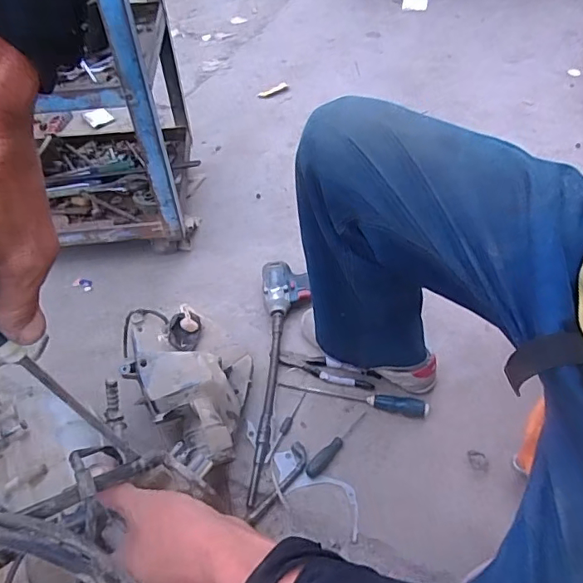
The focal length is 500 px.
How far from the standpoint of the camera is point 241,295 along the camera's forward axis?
103.0 cm

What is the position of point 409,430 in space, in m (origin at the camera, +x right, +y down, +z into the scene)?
(0.194, 0.228, 0.815)

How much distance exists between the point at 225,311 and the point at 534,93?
1167 millimetres

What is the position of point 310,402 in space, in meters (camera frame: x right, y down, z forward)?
(0.032, 0.192, 0.862)

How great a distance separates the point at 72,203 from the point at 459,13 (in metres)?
1.605

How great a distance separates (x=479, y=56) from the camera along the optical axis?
1.662 metres

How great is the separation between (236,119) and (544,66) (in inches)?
39.35

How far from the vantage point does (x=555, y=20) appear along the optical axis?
5.796 ft

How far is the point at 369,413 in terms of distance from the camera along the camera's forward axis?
842 mm

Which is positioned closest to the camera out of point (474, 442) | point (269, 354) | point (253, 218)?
point (474, 442)

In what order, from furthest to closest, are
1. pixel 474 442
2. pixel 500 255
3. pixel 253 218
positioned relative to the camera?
pixel 253 218
pixel 474 442
pixel 500 255

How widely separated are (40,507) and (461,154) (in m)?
0.491

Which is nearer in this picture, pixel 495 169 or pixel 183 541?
pixel 183 541

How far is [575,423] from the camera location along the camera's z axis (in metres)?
0.416

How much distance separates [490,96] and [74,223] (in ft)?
4.067

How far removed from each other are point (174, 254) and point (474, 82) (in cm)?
111.2

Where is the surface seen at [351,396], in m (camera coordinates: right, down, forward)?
(0.105, 0.183, 0.865)

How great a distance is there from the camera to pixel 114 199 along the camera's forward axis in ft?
3.641

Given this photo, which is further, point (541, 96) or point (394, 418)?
point (541, 96)

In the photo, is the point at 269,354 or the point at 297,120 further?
the point at 297,120

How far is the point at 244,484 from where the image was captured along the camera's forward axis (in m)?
0.772

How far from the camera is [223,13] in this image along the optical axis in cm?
193.2

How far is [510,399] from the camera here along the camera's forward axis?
33.50 inches
